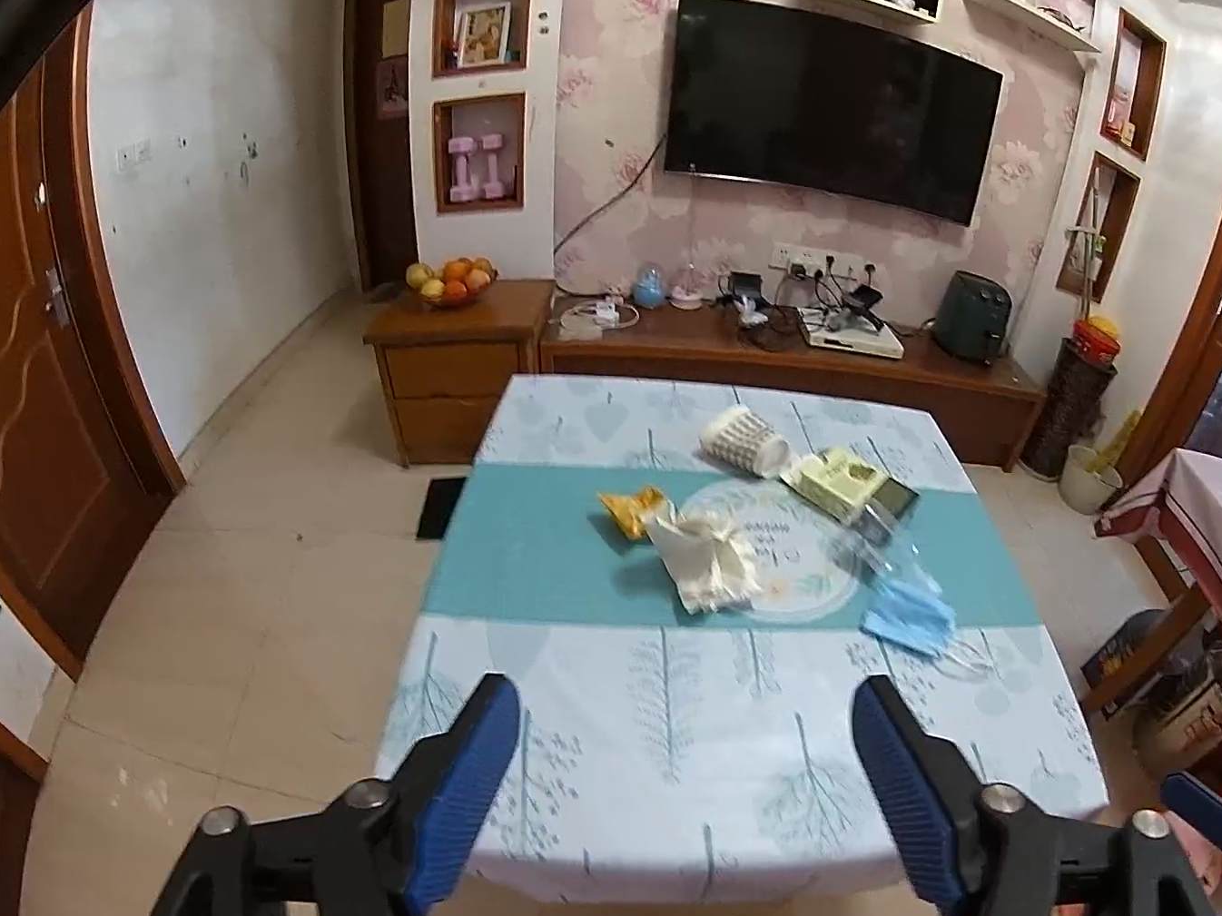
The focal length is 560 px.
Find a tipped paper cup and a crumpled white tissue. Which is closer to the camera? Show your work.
Tipped paper cup: pixel (743, 442), depth ≈ 65.3 cm
Crumpled white tissue: pixel (704, 562), depth ≈ 51.4 cm
Compare the depths: 51.4 < 65.3
Closer to the camera: crumpled white tissue
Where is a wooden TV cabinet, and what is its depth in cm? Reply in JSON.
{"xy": [773, 362], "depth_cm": 160.2}
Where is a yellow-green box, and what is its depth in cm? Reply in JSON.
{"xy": [850, 480], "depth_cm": 63.8}
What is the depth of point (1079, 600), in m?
1.496
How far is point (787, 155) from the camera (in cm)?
142.7
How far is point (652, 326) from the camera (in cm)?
165.6
